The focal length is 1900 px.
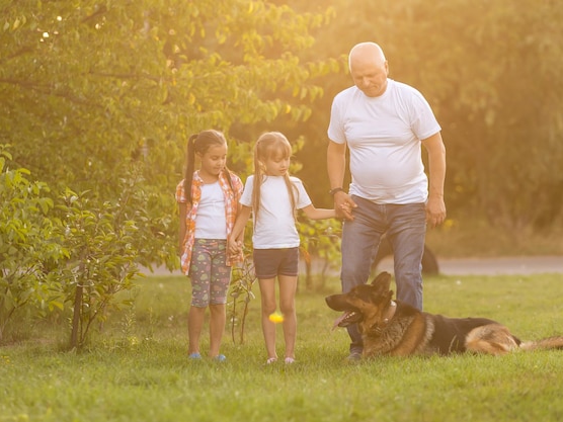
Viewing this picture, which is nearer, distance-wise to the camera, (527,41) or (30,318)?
(30,318)

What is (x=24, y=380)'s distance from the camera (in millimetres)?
12395

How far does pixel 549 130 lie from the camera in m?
47.1

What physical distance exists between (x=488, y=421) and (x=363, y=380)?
1965mm

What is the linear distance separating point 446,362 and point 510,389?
1.75 m

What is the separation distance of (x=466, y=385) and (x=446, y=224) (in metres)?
48.1

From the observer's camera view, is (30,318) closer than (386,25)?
Yes

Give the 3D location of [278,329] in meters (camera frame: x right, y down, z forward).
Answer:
(-0.03, 1.36, 21.75)

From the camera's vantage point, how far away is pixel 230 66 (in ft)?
70.2

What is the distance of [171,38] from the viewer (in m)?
22.1

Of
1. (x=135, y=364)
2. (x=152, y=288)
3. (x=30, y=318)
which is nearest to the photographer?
(x=135, y=364)

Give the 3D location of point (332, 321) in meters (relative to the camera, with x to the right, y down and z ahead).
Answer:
(0.61, 1.31, 22.48)

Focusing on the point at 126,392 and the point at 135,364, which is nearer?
the point at 126,392

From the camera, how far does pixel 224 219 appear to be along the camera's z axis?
48.1 ft

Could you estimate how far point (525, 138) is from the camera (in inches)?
1919

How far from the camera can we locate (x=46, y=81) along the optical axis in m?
20.6

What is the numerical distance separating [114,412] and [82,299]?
5029 millimetres

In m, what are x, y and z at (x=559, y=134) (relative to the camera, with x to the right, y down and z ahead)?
(7.04, -1.95, 48.05)

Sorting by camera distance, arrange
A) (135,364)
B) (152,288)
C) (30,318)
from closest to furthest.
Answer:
1. (135,364)
2. (30,318)
3. (152,288)

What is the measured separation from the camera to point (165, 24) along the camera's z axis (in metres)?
21.5

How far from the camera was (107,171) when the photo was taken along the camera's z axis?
20709 mm

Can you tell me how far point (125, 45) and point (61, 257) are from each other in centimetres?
511

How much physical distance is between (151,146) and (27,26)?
8.79 ft
